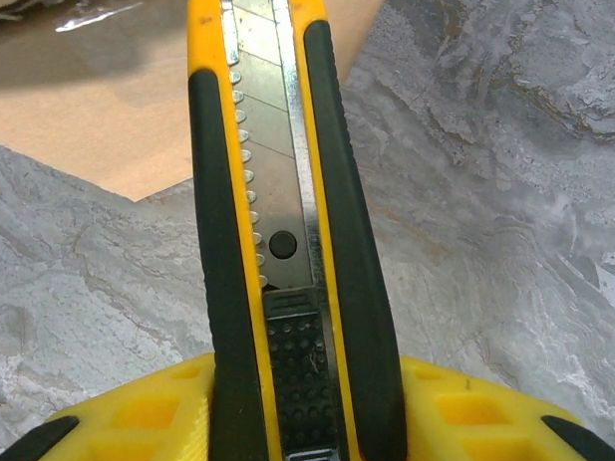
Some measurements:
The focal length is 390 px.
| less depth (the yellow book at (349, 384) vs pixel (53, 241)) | not found |
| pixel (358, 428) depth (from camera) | 7.3 centimetres |
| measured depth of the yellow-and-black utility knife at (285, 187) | 7.9 centimetres |
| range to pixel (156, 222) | 23.5 centimetres |
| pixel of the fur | not in this picture |
